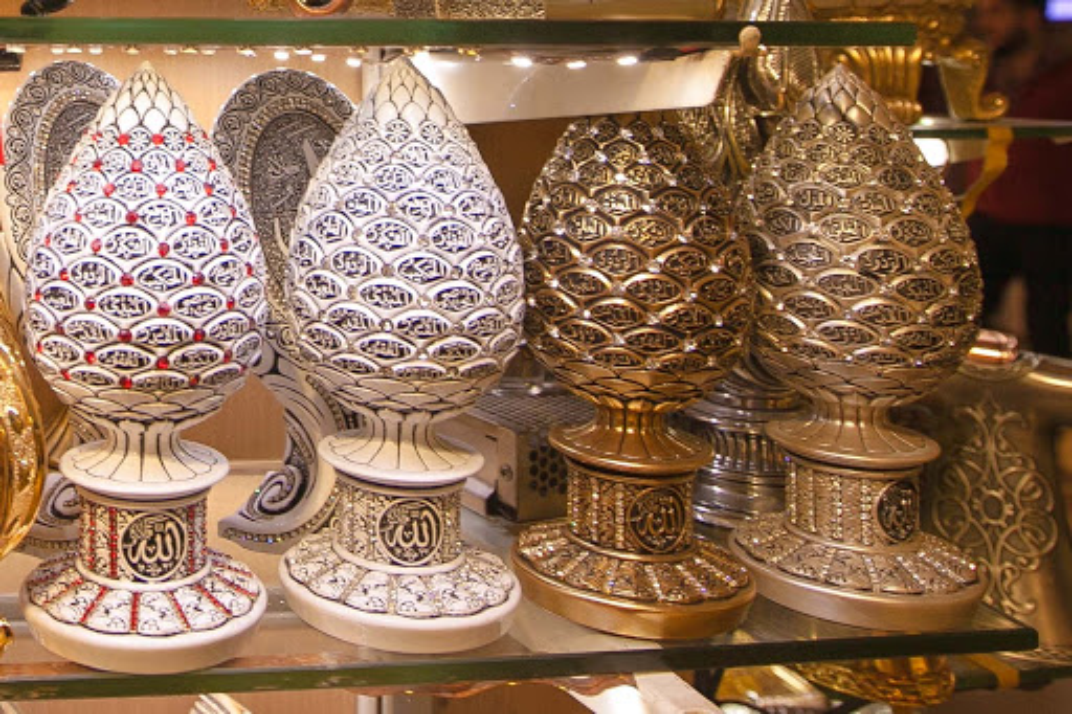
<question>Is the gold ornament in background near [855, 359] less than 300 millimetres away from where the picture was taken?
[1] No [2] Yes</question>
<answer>1</answer>
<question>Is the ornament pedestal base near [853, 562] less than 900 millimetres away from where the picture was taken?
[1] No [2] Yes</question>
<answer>2</answer>
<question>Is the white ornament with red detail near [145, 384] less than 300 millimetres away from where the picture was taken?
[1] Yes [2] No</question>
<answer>2</answer>
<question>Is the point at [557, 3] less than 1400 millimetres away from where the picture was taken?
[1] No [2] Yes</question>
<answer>2</answer>
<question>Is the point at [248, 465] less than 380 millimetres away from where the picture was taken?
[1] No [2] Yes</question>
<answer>1</answer>
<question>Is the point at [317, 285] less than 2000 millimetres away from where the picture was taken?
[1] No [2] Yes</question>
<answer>2</answer>
